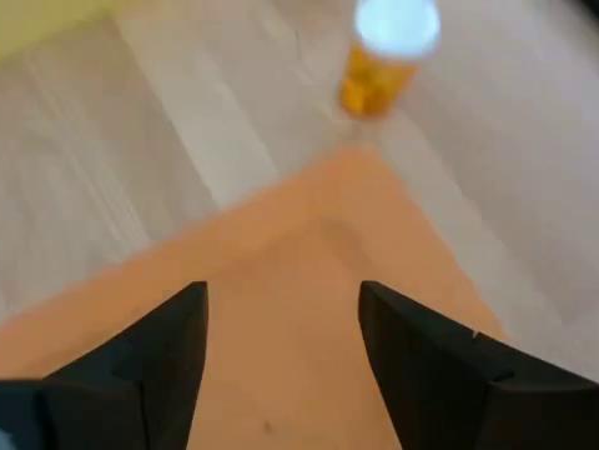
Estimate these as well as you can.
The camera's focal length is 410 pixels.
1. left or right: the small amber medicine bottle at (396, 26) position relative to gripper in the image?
Right.
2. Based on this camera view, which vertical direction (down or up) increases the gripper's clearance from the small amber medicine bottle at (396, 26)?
Down.
